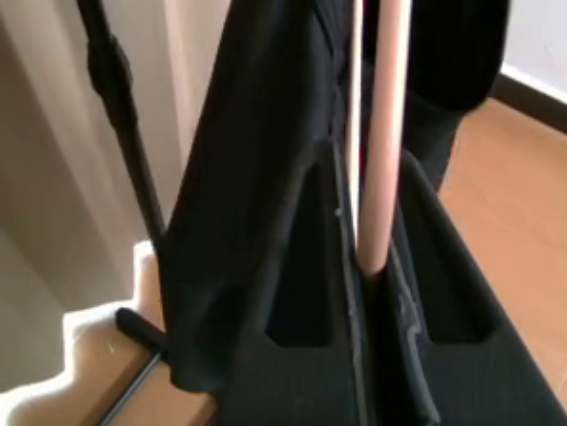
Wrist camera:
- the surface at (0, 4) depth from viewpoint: 636 millimeters
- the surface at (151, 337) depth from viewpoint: 1214 millimeters
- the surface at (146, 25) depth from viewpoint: 858 millimeters
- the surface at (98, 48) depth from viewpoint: 489 millimeters
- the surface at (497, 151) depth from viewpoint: 1541 millimeters
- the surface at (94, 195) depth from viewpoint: 976 millimeters
